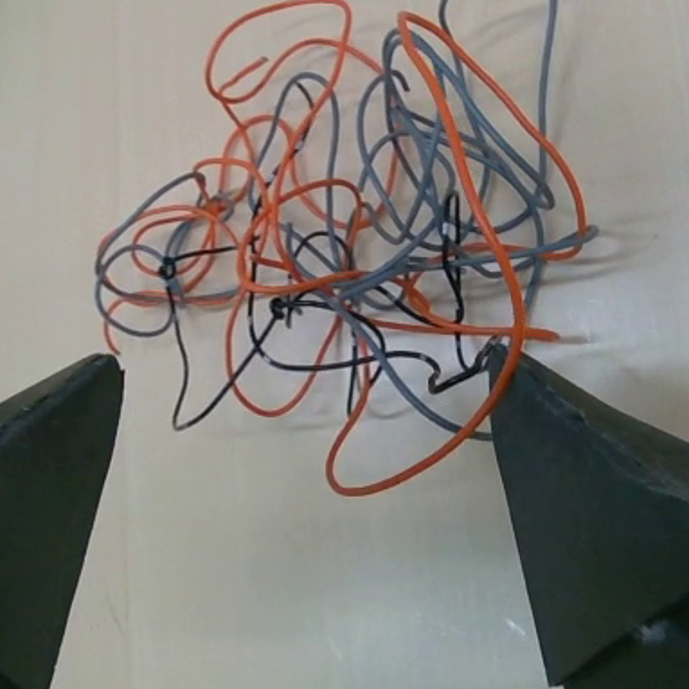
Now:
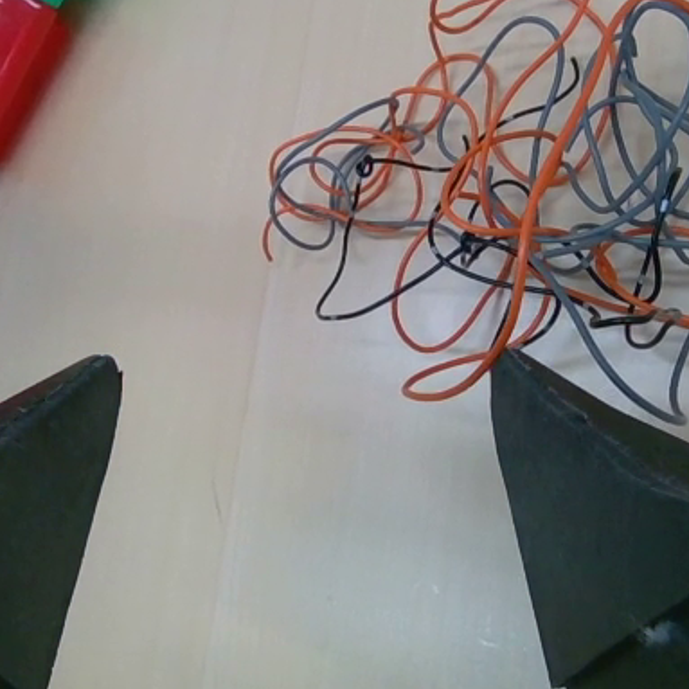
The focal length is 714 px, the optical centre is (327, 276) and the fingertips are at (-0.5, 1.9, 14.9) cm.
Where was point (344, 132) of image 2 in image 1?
[159, 213]
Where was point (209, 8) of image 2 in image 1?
[17, 111]
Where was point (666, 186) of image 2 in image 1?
[442, 208]
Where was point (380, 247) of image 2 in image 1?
[218, 318]
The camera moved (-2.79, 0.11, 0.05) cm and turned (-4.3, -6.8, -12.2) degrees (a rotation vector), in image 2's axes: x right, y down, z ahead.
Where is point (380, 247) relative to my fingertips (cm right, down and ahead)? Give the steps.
Same point in image 1: (218, 318)
Lens distortion: small
With the camera's turn undone = (218, 318) rotated by (4.3, 6.8, 12.2) degrees = (302, 250)
Disparity in x = 302 − 380 = -78 px
Pixels from centre = 302 − 327 = -25 px
Depth = (focal length × move right − pixels from centre × move ahead) / disparity = (714 × (-2.79) − (-25) × 0.05) / (-78) = (-1992.06 − (-1.25)) / (-78) = -1990.81 / (-78) = 25.5 cm
Right of the camera = (x − centre x) × depth / focal length = (380 − 327) × 25.5 / 714 = 1.9 cm
Down from the camera = (y − centre y) × depth / focal length = (247 − 276) × 25.5 / 714 = -1.0 cm
Offset = (right, down, depth) − fingertips = (1.9, -1.0, 25.5) − (-0.5, 1.9, 14.9) = (2.4, -2.9, 10.6) cm
If I closed now, would that point be between the fingertips? no
